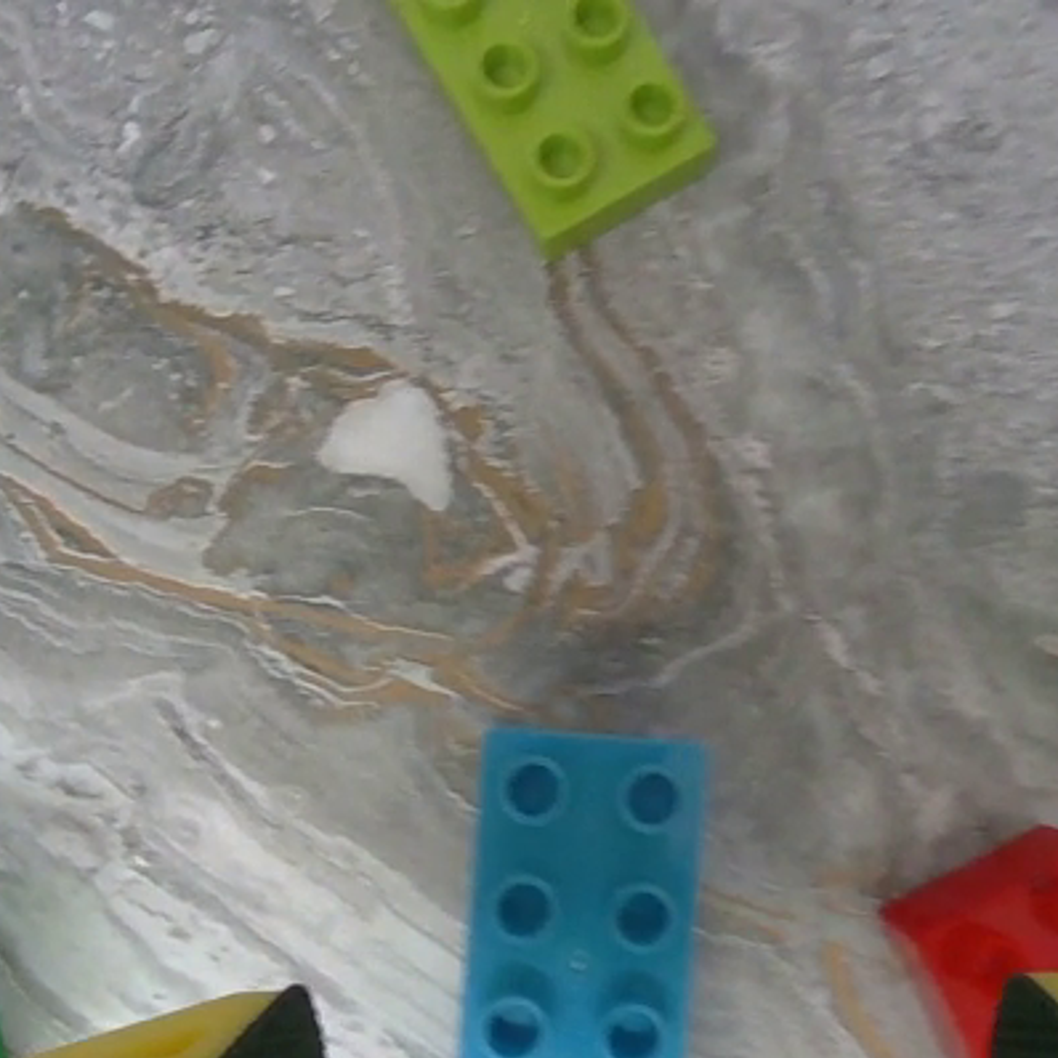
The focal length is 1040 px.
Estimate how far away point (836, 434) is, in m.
0.169
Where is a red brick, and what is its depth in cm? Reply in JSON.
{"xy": [1027, 926], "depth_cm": 14.8}
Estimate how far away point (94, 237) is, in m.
0.162
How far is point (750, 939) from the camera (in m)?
0.164
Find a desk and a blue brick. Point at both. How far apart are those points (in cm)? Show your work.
Desk: pixel (110, 402), depth ≈ 16.1 cm
Blue brick: pixel (580, 958), depth ≈ 14.3 cm
Offset in the image plane ≈ 11.0 cm
Depth offset = 16.1 - 14.3 = 1.8 cm
Straight-line distance = √(offset in the image plane² + depth offset²) = √(11.0² + 1.8²) = 11.1 cm
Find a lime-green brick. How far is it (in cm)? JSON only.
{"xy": [559, 107], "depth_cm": 15.9}
